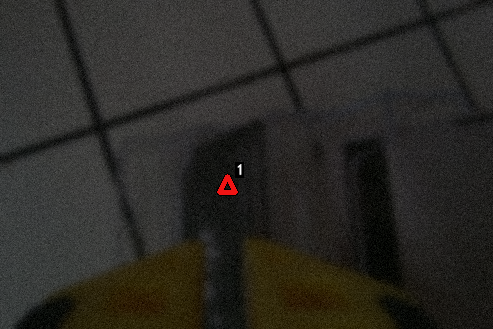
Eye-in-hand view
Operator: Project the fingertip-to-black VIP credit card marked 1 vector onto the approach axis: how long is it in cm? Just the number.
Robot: 3.1
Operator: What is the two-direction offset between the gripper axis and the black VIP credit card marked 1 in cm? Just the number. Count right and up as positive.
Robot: [0.1, 0.0]
